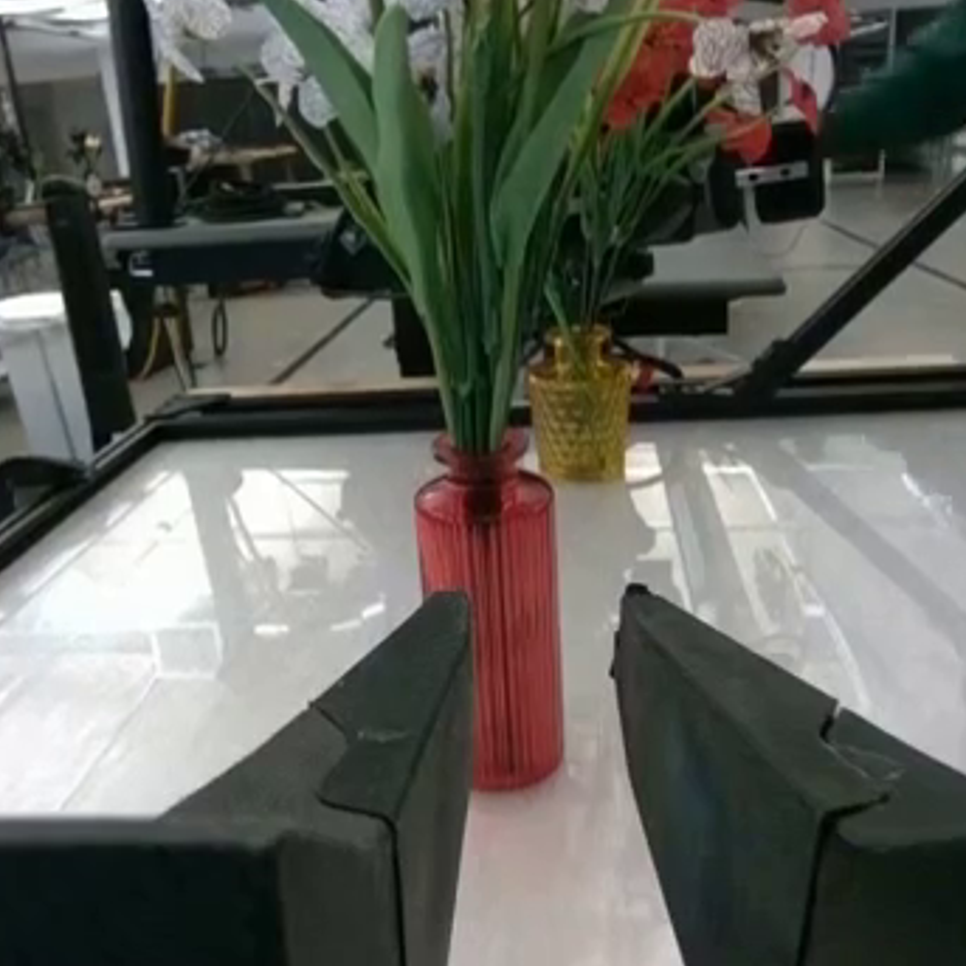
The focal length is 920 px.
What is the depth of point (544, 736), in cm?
34.6
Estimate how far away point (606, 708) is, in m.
0.39
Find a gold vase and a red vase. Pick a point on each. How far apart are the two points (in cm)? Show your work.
Gold vase: at (578, 375), depth ~ 60.2 cm
Red vase: at (485, 505), depth ~ 31.2 cm
Difference across the image ~ 10.1 cm
Depth difference = 60.2 - 31.2 = 29.0 cm
Total distance = sqrt(difference across the image**2 + depth difference**2) = sqrt(10.1**2 + 29.0**2) = 30.7 cm
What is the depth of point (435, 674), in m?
0.08
